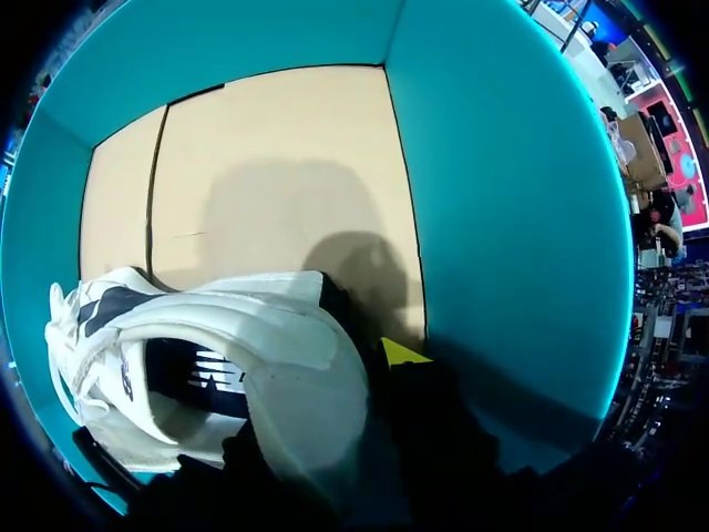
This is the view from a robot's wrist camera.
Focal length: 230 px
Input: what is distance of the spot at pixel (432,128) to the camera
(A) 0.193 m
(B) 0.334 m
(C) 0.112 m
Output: (C)
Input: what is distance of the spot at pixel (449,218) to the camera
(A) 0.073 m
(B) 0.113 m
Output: (B)
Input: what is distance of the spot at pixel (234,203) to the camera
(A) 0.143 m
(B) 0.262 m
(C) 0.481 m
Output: (A)
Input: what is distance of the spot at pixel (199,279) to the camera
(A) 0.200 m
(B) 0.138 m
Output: (B)
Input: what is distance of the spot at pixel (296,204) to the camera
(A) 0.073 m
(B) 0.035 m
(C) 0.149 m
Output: (C)
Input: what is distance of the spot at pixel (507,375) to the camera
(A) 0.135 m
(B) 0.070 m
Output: (B)
